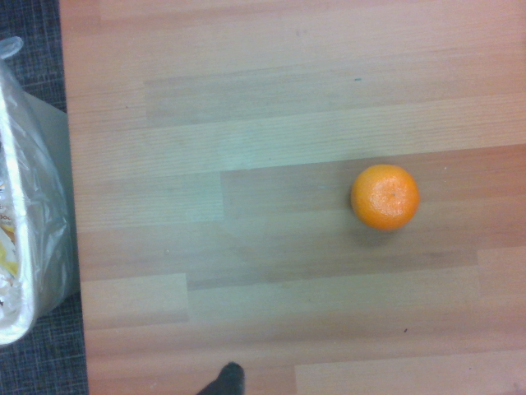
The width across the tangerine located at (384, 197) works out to 51 mm.
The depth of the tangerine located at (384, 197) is 375 mm.
